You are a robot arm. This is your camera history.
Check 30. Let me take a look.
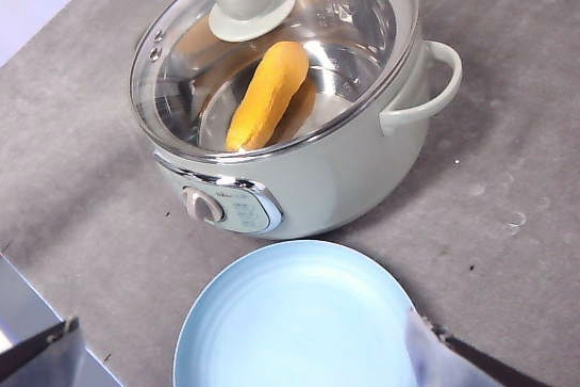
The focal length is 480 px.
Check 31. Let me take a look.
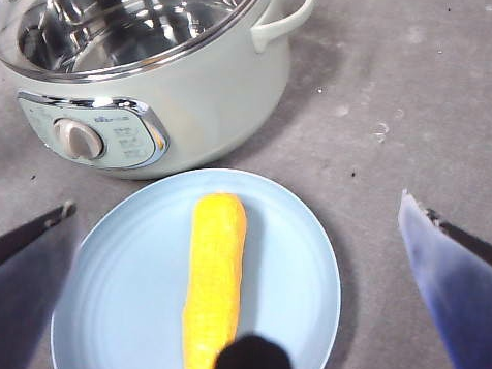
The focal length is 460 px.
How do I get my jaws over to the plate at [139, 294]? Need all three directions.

Left: 78 millimetres / down: 170 millimetres / forward: 164 millimetres

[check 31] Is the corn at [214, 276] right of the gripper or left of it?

Left

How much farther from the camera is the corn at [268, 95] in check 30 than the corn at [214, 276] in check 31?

100 millimetres

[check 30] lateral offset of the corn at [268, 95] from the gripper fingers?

Right: 19 millimetres

